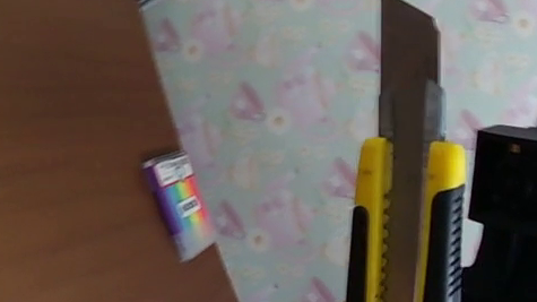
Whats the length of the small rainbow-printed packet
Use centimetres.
13.3 cm
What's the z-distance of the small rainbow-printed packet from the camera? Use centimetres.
60.8 cm
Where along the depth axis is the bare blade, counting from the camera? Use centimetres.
12.5 cm
